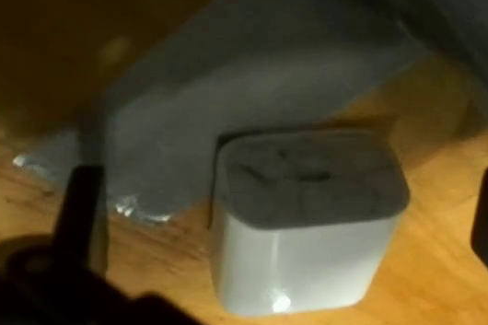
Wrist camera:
To grasp the adaptor, what opening width is needed?
A. 6.7 cm
B. 15.7 cm
C. 4.4 cm
D. 10.3 cm
Answer: C. 4.4 cm
